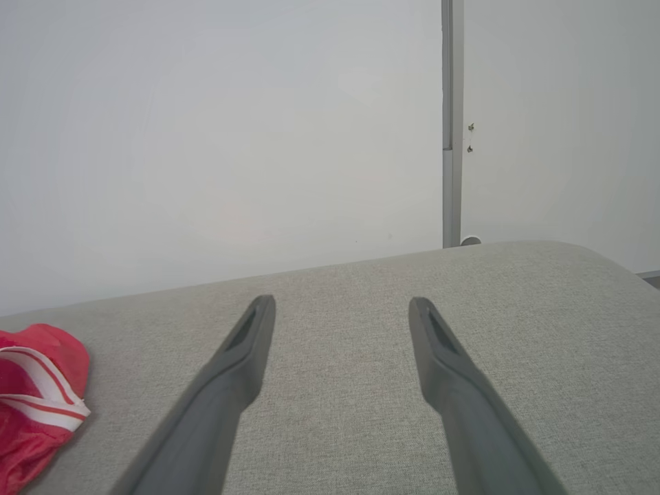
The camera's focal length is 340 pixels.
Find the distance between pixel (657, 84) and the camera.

approx. 62.3 cm

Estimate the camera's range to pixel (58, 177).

approx. 55.8 cm

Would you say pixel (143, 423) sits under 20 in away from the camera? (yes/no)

yes

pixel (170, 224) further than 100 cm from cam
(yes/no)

no

